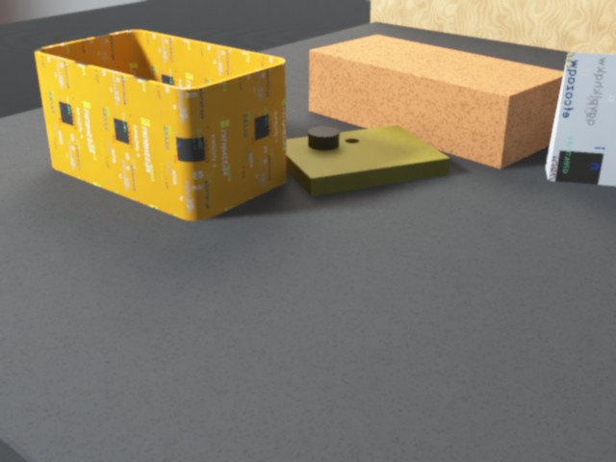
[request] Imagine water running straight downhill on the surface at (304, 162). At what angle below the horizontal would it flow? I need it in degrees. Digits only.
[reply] 0
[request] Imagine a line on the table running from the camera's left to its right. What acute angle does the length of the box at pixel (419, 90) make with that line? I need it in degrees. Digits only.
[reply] 45
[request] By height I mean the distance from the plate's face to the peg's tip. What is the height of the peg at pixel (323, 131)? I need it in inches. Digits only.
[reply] 0.5
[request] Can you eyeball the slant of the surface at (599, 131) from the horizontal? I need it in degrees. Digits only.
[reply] 90
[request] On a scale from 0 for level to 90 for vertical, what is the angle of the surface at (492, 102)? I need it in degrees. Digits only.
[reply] 90
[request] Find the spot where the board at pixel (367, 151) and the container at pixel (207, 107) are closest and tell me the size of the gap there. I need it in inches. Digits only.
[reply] 0.2
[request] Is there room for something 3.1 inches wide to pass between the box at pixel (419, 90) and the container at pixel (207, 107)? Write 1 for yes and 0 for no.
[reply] 1
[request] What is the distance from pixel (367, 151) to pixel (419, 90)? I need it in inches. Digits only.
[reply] 3.7
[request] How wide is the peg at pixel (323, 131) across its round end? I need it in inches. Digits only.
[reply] 1.1
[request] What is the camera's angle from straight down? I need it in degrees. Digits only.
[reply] 64
